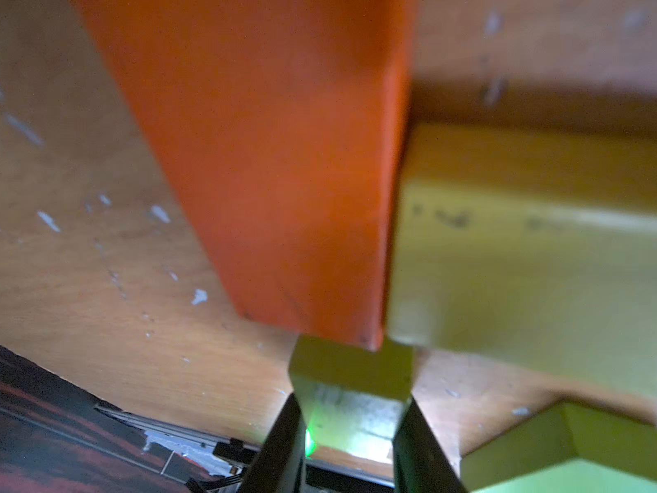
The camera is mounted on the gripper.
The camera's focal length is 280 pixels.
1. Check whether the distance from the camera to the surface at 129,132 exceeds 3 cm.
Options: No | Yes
Yes
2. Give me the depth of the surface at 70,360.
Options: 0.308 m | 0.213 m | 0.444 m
0.213 m
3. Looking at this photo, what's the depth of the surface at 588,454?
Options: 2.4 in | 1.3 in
2.4 in
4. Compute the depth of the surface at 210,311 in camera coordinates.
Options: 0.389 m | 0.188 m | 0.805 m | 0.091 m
0.091 m
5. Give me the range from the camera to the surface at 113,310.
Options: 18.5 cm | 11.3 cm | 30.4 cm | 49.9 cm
11.3 cm
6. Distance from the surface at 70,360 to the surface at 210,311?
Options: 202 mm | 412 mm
202 mm
